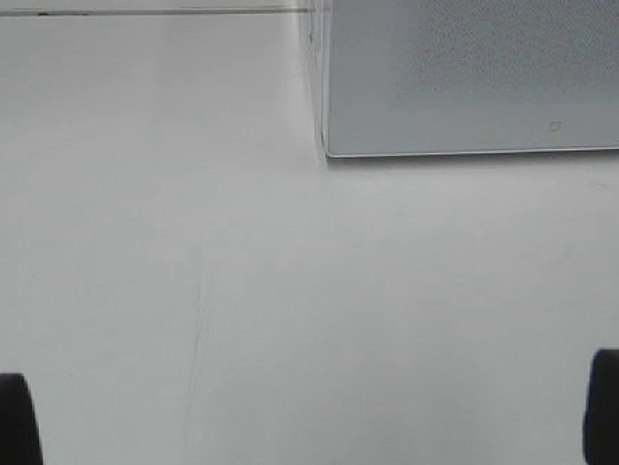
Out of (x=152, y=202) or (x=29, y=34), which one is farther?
(x=29, y=34)

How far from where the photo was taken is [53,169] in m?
0.55

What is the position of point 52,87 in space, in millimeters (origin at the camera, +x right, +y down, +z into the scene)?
(-228, -129, 618)

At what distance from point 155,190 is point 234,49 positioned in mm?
196

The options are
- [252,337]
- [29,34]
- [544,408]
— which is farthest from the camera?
[29,34]

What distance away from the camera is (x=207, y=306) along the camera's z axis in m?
0.46

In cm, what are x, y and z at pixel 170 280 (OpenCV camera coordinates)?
(-9.6, 3.3, 47.3)

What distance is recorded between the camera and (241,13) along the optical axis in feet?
2.31

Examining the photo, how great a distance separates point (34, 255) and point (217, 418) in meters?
0.19

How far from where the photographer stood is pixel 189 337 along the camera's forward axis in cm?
44.1

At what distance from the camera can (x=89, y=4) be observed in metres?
0.71

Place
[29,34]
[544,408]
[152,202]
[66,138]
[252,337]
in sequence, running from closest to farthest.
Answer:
[544,408]
[252,337]
[152,202]
[66,138]
[29,34]

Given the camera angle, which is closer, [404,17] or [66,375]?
[66,375]

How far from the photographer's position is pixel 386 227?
50.6cm

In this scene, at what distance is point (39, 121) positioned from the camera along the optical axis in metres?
0.58

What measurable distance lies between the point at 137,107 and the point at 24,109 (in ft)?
0.31

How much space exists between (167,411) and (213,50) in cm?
37.4

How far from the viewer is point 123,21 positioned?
0.69m

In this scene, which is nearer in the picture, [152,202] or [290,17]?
[152,202]

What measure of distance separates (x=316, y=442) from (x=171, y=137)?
0.962ft

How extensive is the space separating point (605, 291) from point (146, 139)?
370mm

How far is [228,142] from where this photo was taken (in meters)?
0.57

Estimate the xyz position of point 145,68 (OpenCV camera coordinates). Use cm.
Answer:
(-15.1, -15.0, 63.7)
